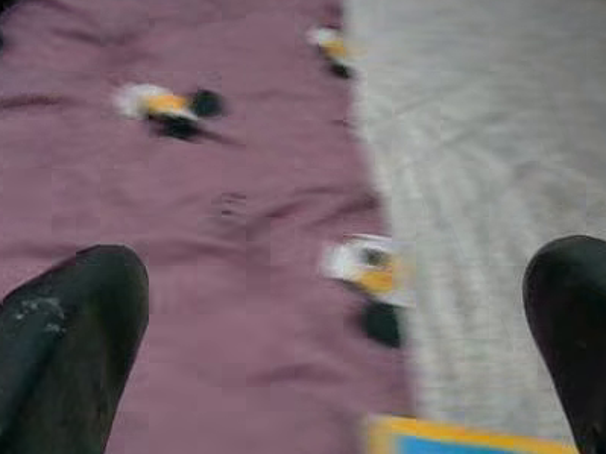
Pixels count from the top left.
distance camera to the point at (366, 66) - 37 inches.
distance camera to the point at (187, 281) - 21 inches.
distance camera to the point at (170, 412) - 17 inches.
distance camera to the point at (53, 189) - 24 inches.
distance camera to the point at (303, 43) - 35 inches.
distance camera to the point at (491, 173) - 30 inches.
